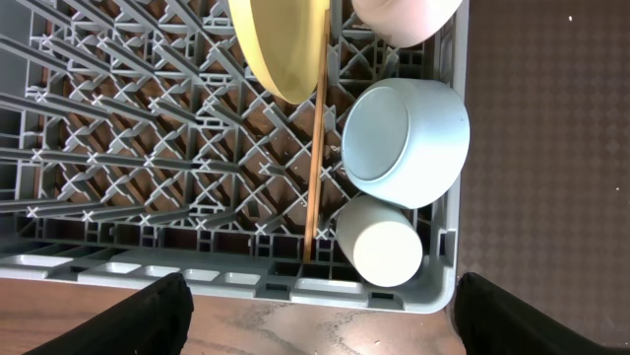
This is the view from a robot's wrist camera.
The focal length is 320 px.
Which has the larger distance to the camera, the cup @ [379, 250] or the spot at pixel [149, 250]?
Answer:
spot at pixel [149, 250]
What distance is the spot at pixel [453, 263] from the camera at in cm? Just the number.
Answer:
26.0
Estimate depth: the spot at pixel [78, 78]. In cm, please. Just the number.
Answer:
37.5
